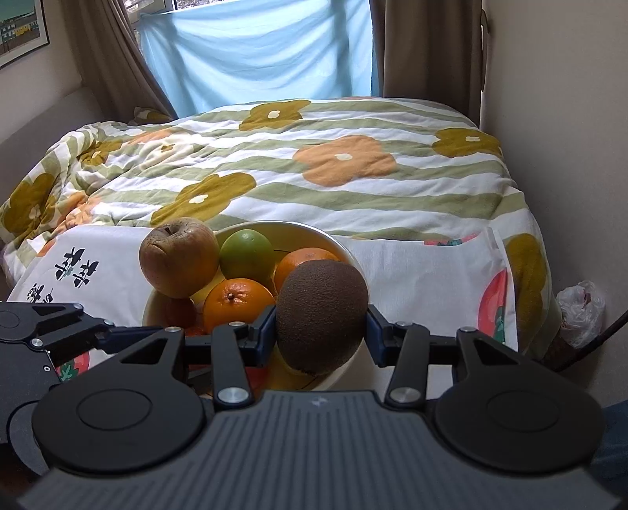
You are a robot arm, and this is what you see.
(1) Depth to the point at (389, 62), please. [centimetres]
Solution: 109.9
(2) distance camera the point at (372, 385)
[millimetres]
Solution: 200
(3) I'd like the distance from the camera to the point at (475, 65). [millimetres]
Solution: 954
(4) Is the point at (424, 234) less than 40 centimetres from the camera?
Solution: No
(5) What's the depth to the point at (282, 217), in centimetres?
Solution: 62.9
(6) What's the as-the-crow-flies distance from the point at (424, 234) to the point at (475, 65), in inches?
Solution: 38.3
